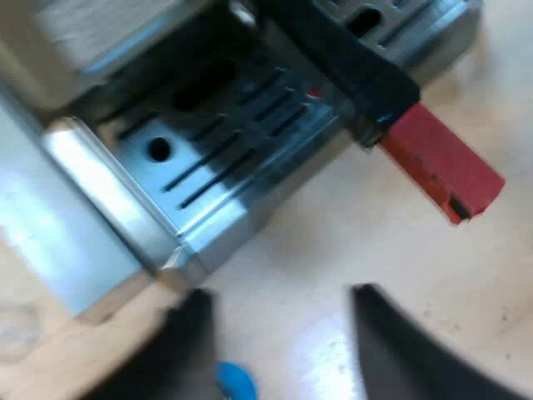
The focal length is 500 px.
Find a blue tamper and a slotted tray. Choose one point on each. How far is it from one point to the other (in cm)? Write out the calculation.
Blue tamper: at (237, 384), depth ≈ 33.3 cm
Slotted tray: at (208, 150), depth ≈ 33.8 cm
Offset in the image plane ≈ 15.6 cm
Depth offset = 33.8 - 33.3 = 0.5 cm
Straight-line distance = √(offset in the image plane² + depth offset²) = √(15.6² + 0.5²) = 15.6 cm
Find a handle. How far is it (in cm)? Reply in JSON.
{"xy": [350, 57], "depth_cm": 20.3}
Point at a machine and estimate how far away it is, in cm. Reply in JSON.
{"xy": [92, 208], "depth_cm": 32.6}
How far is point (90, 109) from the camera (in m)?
0.338
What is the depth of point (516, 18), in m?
0.454
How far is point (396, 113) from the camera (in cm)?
19.6
